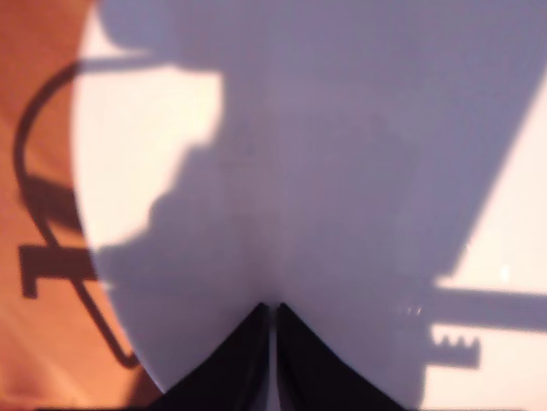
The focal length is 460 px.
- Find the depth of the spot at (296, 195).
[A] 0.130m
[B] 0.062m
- [A] 0.130m
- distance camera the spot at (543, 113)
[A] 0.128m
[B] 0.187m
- [A] 0.128m
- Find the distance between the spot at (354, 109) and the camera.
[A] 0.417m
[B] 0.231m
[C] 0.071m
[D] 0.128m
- [D] 0.128m
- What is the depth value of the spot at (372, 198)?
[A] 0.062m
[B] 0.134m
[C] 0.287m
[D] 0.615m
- [B] 0.134m
